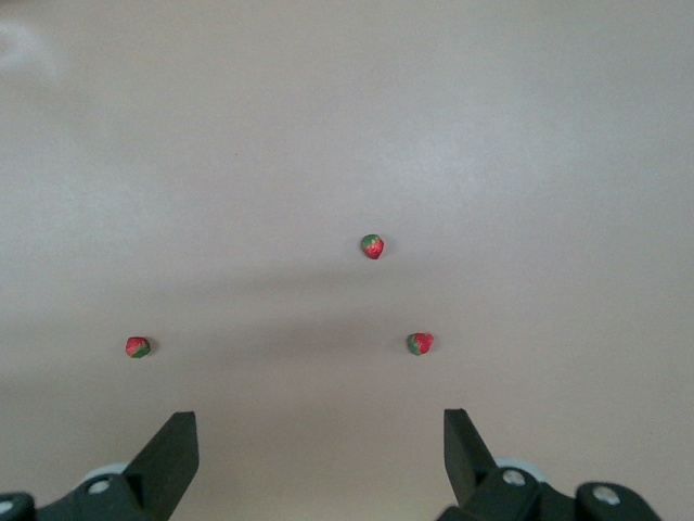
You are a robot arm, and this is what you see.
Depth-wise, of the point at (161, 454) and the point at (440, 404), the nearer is the point at (161, 454).
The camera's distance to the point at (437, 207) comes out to 60.4 centimeters.
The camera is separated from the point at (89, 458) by 71.4 centimeters.
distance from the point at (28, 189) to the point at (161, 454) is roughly 72.1 centimeters
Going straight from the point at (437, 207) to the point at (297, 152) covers 21.8 centimeters.
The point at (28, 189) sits 65.5 centimeters from the camera.
